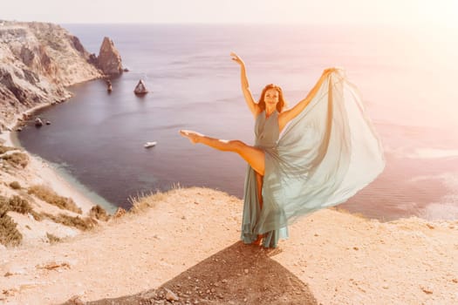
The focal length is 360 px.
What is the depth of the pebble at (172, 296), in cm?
547.9
